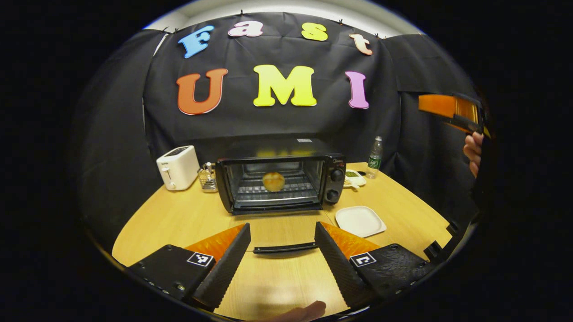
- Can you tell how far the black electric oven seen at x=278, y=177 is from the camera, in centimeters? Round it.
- 42cm.
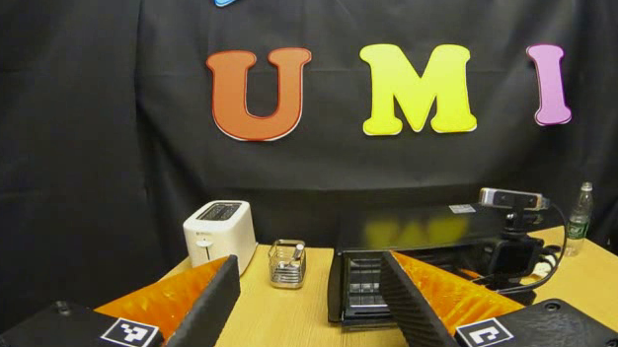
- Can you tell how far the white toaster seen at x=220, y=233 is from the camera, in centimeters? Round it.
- 61cm.
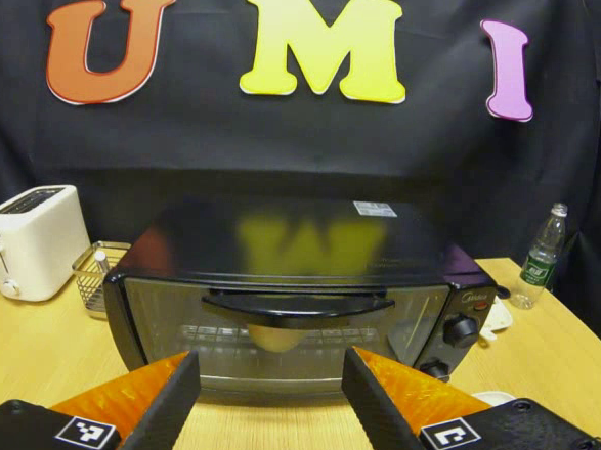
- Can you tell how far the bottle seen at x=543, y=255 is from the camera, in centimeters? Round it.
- 43cm.
